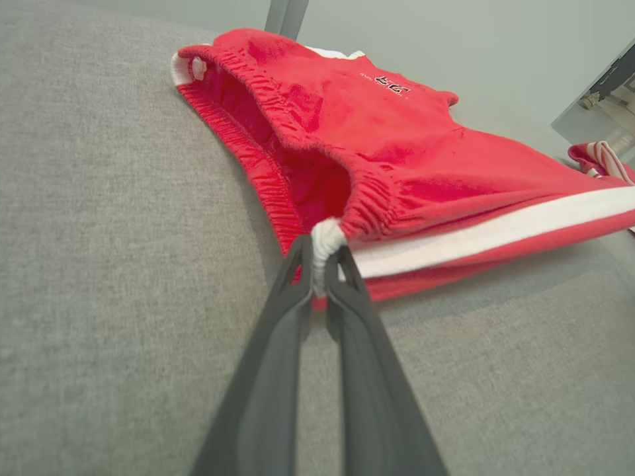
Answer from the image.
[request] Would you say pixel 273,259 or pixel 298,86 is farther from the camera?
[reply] pixel 298,86
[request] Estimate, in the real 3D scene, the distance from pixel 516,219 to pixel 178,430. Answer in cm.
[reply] roughly 17.5 centimeters
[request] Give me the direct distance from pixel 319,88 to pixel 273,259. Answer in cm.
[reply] roughly 11.5 centimeters
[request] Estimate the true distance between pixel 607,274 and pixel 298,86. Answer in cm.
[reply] roughly 28.7 centimeters
